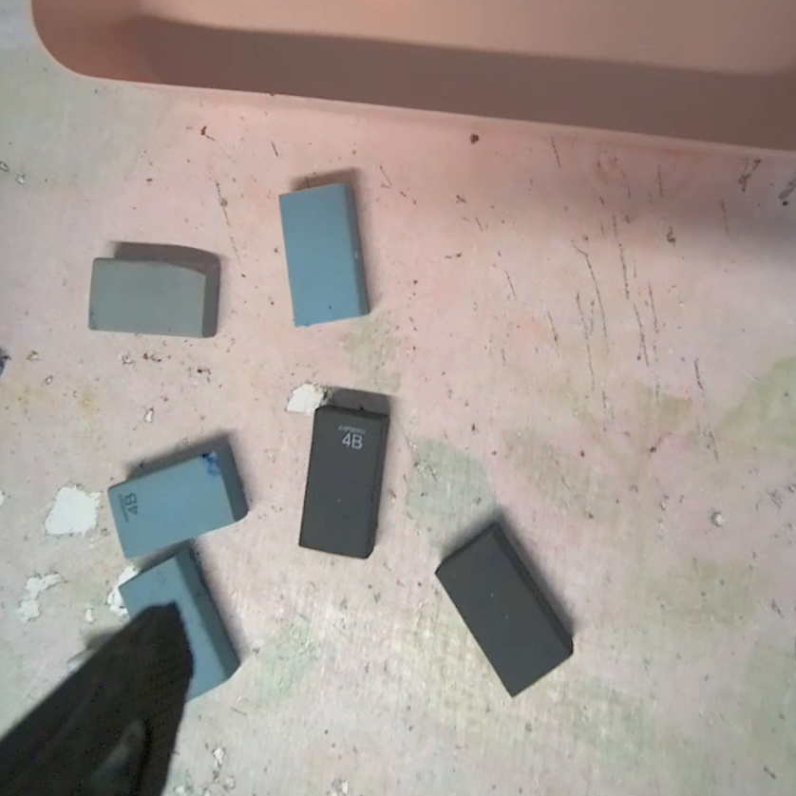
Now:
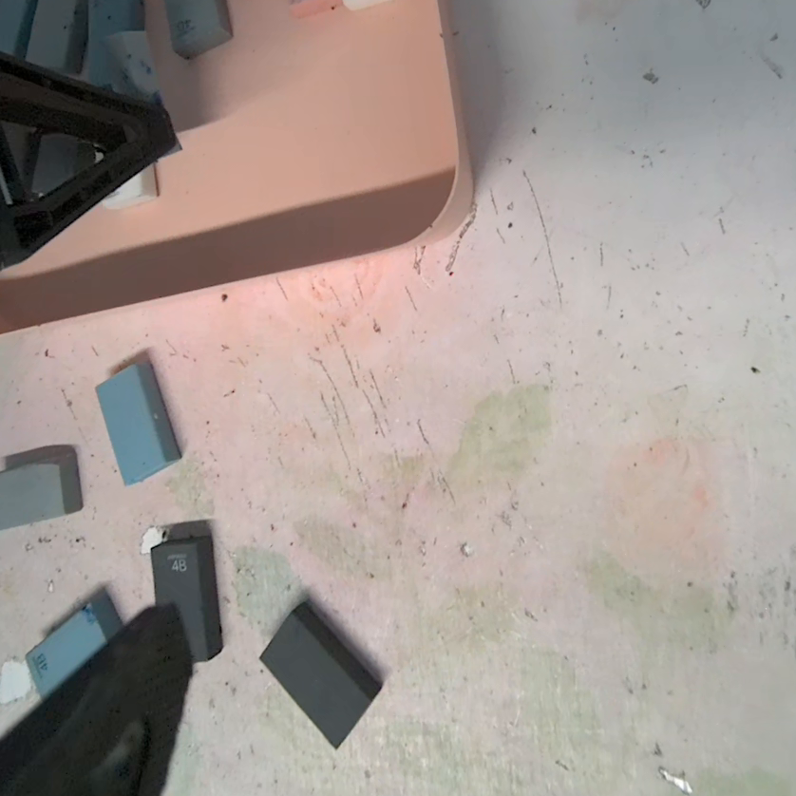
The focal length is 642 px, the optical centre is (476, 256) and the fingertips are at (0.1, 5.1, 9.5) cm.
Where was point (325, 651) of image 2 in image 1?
[523, 585]
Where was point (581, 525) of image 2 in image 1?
out of view
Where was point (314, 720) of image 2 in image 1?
[491, 657]
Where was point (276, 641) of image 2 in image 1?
[459, 558]
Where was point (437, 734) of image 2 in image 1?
[627, 706]
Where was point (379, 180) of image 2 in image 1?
[719, 62]
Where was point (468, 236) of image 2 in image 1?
out of view
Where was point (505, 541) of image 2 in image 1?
[769, 523]
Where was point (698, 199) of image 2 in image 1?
out of view
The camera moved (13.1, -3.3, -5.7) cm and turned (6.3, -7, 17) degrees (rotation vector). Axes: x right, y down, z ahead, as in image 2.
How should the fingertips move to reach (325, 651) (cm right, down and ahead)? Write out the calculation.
In image 1: (523, 585)
Lens distortion: small
Without the rotation = (523, 585) rotated by (-6.3, 7, -17) degrees = (723, 646)
Disparity in x = 723 - 325 = 398 px
Pixels from centre = 723 - 476 = 247 px
Depth = (focal length * move right - pixels from centre * move ahead) / disparity = (642 * 13.1 - 247 * (-5.7)) / 398 = (8410.2 - (-1407.9)) / 398 = 9818.1 / 398 = 24.7 cm
Right of the camera ~ -5.8 cm
Down from the camera ~ 14.2 cm
Offset = (right, down, depth) - fingertips = (-5.8, 14.2, 24.7) - (0.1, 5.1, 9.5) = (-5.9, 9.1, 15.2) cm
If I closed now, would that point be between the fingertips? no
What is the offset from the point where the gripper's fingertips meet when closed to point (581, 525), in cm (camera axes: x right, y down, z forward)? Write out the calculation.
In image 1: out of view, so can't triangulate
Depth by eye ~ 23.6 cm
Right of the camera ~ 3.9 cm
Down from the camera ~ 9.2 cm
Offset = (right, down, depth) - fingertips = (3.9, 9.2, 23.6) - (0.1, 5.1, 9.5) = (3.8, 4.1, 14.1) cm
If I closed now, would that point be between the fingertips? no
